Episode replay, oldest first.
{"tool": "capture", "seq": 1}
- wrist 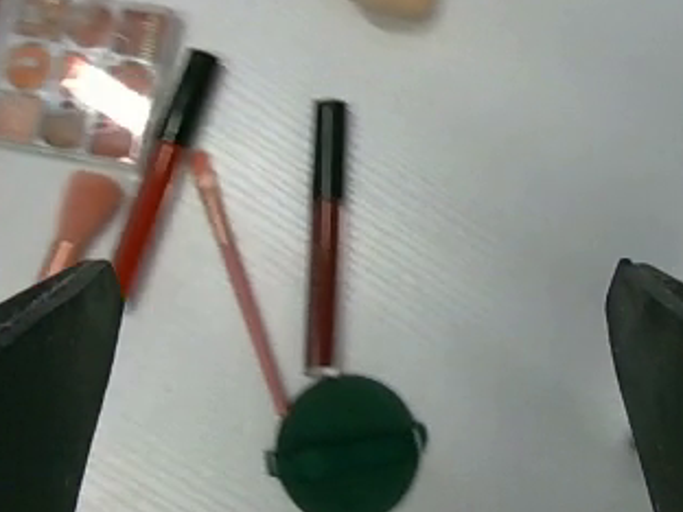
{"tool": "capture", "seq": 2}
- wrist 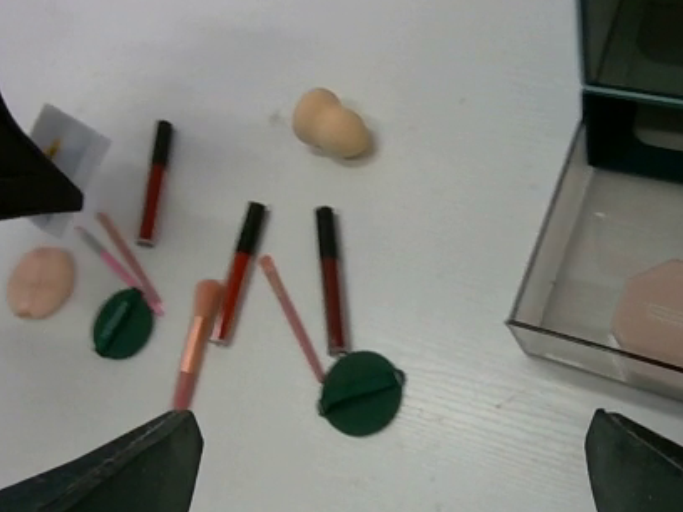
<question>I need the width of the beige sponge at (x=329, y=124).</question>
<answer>About 3.7 centimeters.</answer>
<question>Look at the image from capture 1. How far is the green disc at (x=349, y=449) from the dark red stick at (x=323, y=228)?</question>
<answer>About 8.0 centimeters.</answer>
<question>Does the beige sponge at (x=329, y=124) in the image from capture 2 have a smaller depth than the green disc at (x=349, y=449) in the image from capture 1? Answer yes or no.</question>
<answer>No.</answer>
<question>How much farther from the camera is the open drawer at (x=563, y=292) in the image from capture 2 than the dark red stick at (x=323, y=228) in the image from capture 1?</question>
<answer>7.0 centimeters.</answer>
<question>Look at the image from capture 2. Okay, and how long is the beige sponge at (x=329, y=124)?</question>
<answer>About 5.6 centimeters.</answer>
